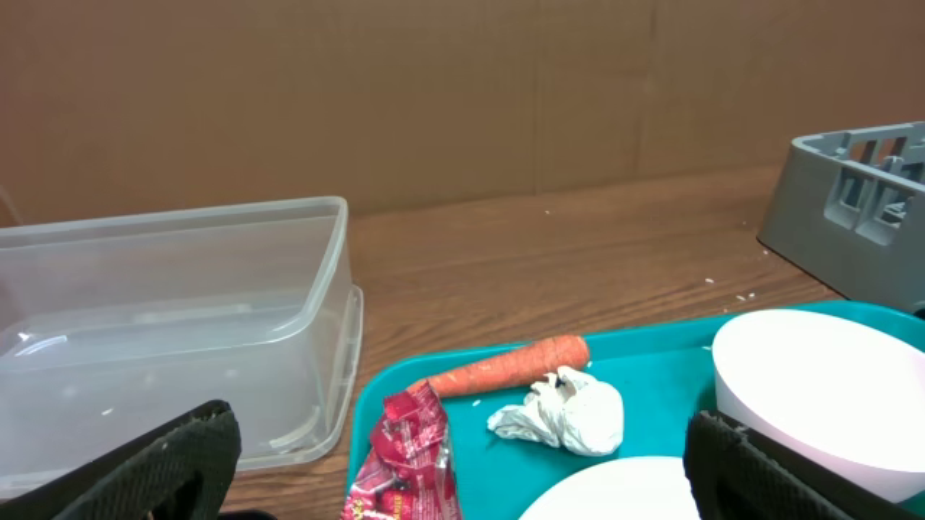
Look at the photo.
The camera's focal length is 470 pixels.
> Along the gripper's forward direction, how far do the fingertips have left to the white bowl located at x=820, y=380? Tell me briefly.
13.3 centimeters.
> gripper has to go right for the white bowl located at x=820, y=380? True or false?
True
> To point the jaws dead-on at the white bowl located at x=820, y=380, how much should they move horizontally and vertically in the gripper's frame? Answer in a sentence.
It's 19.9 centimeters right and 10.2 centimeters down in the gripper's frame.
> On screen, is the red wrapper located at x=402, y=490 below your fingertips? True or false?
True.
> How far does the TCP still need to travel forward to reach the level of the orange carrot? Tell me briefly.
Still 18.2 centimeters.
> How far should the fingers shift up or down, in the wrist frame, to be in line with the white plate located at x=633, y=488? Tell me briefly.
14.1 centimeters down in the wrist view.
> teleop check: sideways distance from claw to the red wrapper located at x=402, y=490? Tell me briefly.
Just about 3.1 centimeters left.
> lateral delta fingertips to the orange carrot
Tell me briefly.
Close to 3.7 centimeters right.
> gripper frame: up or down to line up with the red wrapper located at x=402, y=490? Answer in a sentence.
Go down.
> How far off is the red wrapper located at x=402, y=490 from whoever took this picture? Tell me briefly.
24.5 centimeters or so.
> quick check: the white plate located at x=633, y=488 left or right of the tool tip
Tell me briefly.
From what I can see, right.
